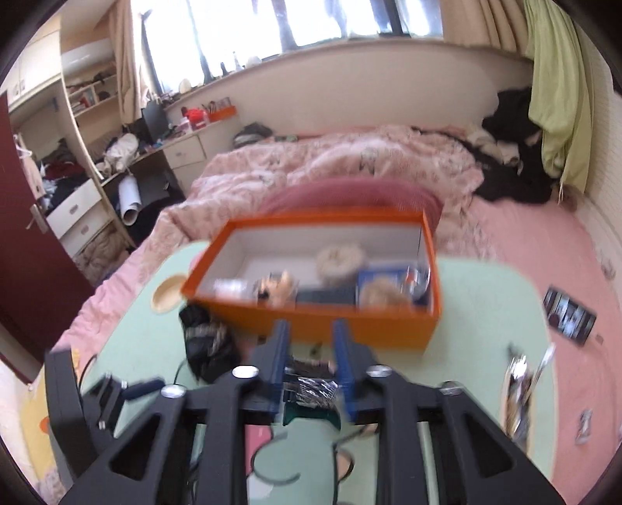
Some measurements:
**If the camera's axes are x right, y up, z backward, what are the coordinates of the fluffy pompom relative to the camera, in centimetres?**
(3.2, 0.5, -26.2)

